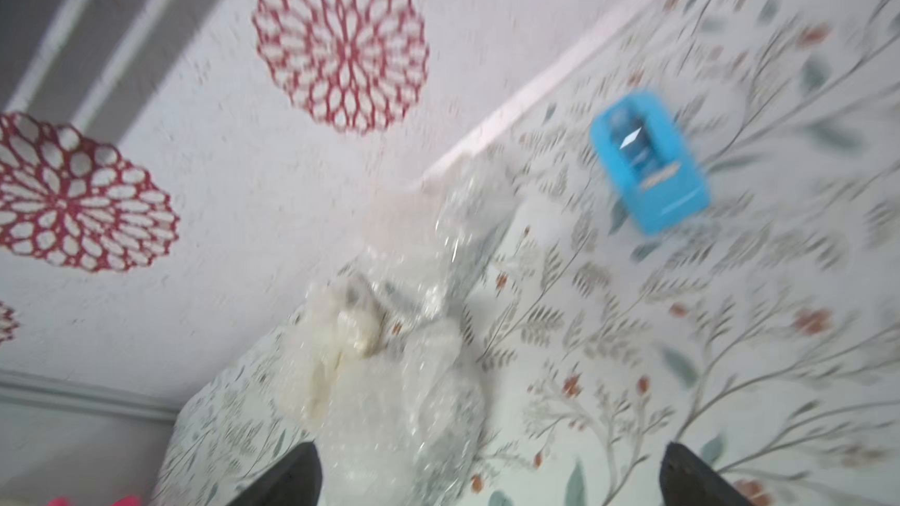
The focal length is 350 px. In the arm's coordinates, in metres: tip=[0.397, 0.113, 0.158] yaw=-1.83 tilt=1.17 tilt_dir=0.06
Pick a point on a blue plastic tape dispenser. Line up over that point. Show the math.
Blue plastic tape dispenser: at (642, 150)
Going straight down, the gripper lands at: (654, 495)
Error right in the image ≈ 0.051 m, ignoring height (the point only appears left of the landing spot because of the viewpoint)
Error up in the image ≈ 0.198 m
Image right, in the arm's axes = (cos(yaw), sin(yaw)) = (cos(-1.83), sin(-1.83)) = (-0.256, -0.967)
Image up, in the arm's axes = (-sin(yaw), cos(yaw)) = (0.967, -0.256)
Move = error right · image right + error up · image up = 0.051 · (-0.256, -0.967) + 0.198 · (0.967, -0.256) = (0.178, -0.100) m
Goal = tip + move = (0.397, 0.113) + (0.178, -0.100) = (0.575, 0.013) m
Length of the move = √(0.178² + (-0.100)²) = 0.204 m
Lined up before the move (within 0.02 m)? 0.204 ≥ 0.02, so no
